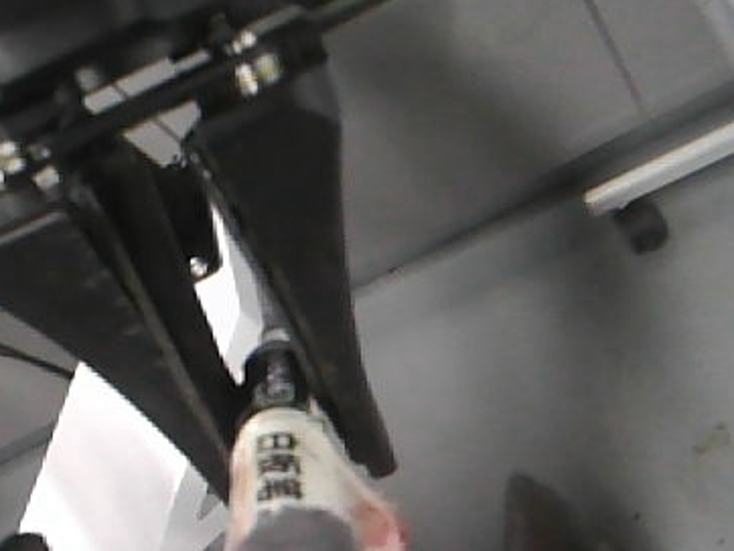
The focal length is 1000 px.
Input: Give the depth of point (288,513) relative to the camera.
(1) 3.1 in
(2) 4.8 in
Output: 2
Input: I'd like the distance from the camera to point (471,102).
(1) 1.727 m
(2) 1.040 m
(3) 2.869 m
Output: 2
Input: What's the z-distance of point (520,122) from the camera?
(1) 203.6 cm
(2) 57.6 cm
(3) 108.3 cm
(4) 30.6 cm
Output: 3
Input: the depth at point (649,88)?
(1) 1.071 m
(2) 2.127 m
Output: 1
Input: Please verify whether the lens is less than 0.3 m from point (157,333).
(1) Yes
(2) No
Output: 1
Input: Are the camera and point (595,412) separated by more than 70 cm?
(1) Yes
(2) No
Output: 1
